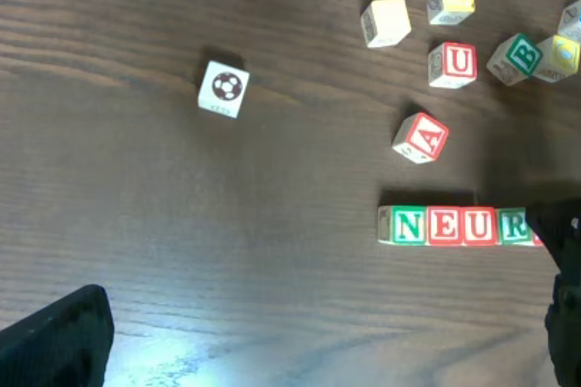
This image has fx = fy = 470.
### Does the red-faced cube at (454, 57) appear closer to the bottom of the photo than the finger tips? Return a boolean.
false

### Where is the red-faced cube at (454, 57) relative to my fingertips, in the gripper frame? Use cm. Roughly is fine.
11cm to the right, then 3cm down, then 31cm forward

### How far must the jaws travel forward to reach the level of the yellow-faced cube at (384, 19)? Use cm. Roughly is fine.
roughly 32cm

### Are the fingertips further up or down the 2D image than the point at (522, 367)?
up

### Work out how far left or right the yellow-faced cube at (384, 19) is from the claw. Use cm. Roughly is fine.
5cm to the right

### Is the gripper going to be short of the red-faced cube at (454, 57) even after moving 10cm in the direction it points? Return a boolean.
true

